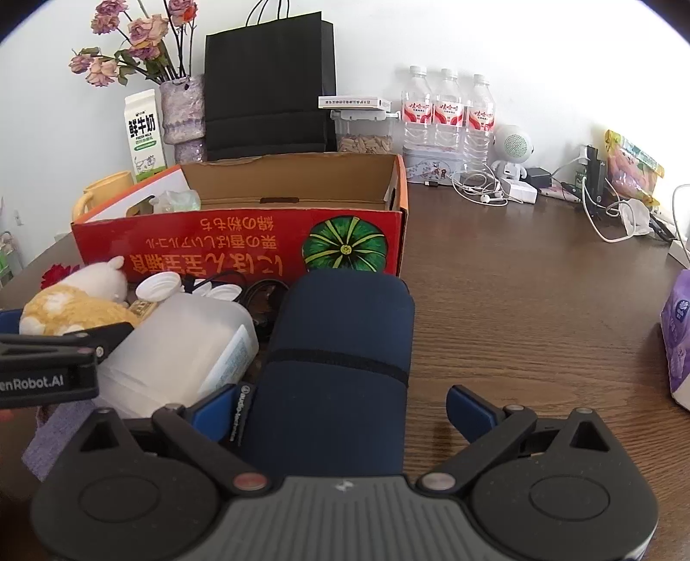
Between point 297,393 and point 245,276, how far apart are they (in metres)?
0.141

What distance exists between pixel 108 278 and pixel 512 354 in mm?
301

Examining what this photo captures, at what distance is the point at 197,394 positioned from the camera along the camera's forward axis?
0.393ft

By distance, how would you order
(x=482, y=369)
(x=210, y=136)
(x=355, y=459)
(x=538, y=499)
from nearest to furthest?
(x=538, y=499) < (x=355, y=459) < (x=482, y=369) < (x=210, y=136)

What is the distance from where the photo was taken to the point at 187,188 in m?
0.421

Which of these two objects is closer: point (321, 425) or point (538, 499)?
point (538, 499)

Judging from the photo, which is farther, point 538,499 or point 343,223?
point 343,223

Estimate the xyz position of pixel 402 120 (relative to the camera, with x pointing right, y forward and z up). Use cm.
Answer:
(10.7, 52.4, 36.2)

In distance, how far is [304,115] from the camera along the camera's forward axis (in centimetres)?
49.4

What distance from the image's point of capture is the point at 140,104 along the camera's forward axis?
0.456 meters

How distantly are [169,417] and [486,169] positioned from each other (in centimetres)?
66.6

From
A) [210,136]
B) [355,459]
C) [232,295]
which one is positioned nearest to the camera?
[355,459]

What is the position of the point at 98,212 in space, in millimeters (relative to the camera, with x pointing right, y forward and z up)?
(-273, 264, 109)

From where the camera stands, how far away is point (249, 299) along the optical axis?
22.5cm

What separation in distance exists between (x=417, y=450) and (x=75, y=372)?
163 mm

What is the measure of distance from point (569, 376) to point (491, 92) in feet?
1.970

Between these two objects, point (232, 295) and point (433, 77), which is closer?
point (232, 295)

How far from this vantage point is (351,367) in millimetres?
137

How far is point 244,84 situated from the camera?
471 millimetres

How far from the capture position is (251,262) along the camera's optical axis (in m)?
0.231

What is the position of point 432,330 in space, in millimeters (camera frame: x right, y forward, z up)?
(59, 213, -13)

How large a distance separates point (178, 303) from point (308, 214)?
0.098 meters

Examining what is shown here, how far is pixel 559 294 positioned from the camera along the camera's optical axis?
250 millimetres
